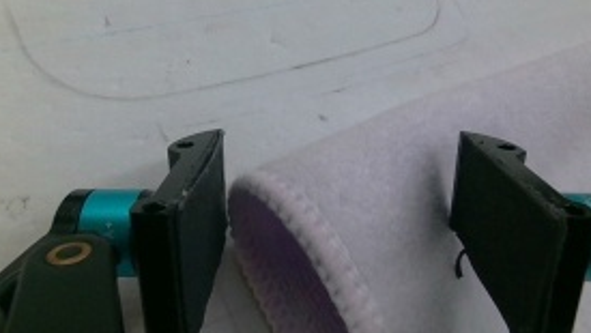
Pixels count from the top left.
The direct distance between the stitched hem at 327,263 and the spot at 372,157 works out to 3.4 cm.
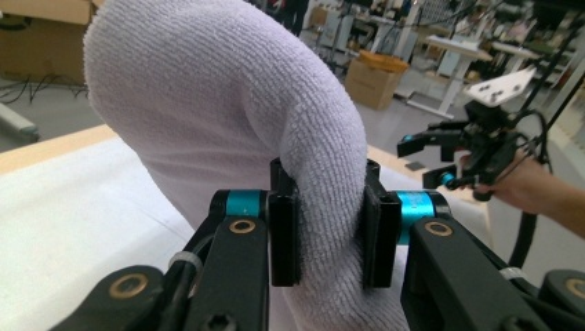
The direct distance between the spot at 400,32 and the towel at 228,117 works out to 362.0 cm.
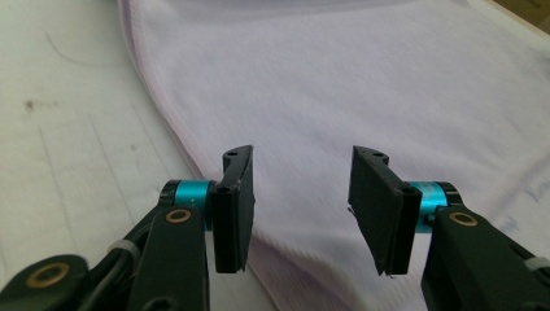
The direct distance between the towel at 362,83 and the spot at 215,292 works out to 16.3 cm.
